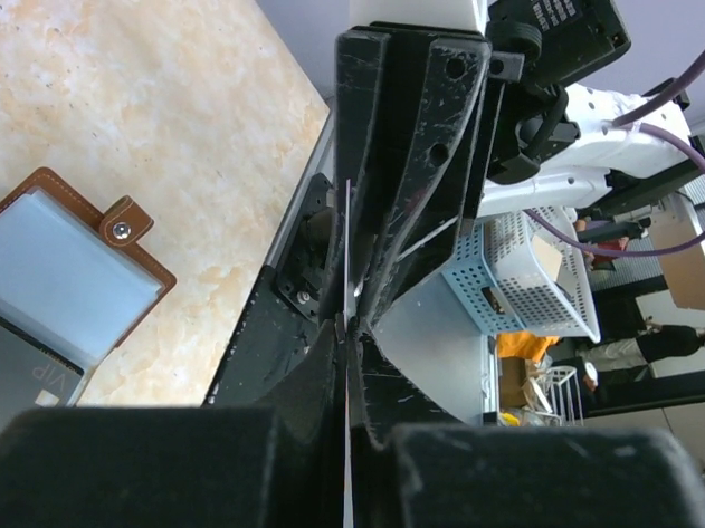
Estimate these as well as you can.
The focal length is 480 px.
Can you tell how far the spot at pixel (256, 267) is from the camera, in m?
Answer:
about 0.46 meters
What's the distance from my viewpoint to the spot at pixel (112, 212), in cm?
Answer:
about 27 centimeters
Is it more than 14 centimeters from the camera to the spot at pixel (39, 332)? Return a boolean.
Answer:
true
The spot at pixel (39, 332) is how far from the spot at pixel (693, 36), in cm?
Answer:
about 76 centimeters
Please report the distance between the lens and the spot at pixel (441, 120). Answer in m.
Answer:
about 0.19 meters
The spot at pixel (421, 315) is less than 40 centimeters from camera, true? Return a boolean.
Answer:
false
